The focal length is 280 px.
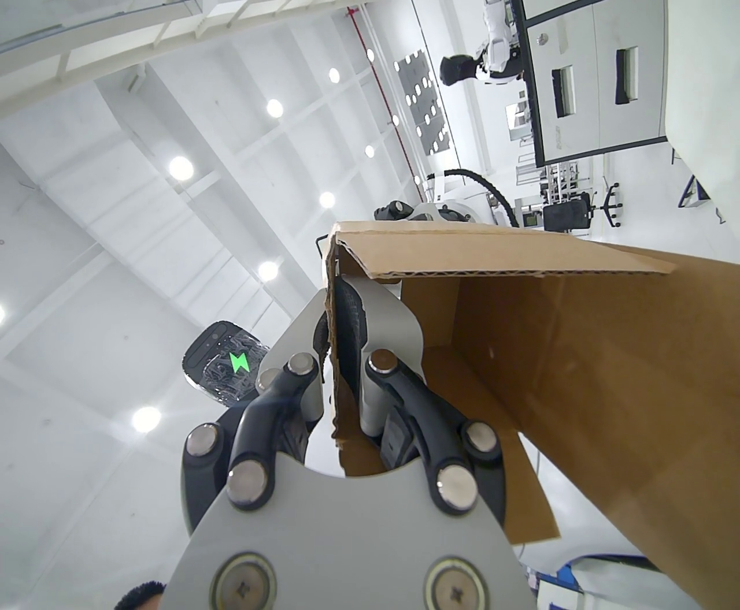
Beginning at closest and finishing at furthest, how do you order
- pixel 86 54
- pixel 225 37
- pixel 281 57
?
1. pixel 86 54
2. pixel 225 37
3. pixel 281 57

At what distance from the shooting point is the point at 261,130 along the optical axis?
4.31 meters

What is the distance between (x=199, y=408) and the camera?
12.253 feet

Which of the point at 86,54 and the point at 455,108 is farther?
the point at 455,108

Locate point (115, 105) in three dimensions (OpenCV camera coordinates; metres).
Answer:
(-3.056, -2.439, 3.279)

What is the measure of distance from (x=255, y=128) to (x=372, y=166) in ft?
9.08

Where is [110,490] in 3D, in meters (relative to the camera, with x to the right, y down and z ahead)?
(-3.028, 2.368, 3.192)

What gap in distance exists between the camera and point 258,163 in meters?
4.23

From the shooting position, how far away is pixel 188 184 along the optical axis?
3744 mm

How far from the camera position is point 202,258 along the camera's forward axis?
362.3 centimetres

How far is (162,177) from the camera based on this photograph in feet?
11.03

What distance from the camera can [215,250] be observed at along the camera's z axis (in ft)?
12.27

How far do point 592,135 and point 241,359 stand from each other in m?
1.03

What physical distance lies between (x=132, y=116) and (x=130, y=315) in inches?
101.70

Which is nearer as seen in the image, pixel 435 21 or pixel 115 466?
pixel 115 466

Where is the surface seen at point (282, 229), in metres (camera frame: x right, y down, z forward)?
(-1.169, -1.039, 4.280)

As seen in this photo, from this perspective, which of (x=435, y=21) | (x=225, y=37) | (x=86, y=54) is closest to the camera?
(x=86, y=54)

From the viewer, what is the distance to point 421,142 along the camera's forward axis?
25.658 feet

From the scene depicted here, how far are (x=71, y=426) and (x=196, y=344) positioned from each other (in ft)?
13.18

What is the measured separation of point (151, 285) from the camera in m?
3.25

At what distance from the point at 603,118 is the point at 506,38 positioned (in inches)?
46.75

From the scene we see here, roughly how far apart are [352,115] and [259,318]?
4.80 meters

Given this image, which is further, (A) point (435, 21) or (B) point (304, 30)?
(A) point (435, 21)
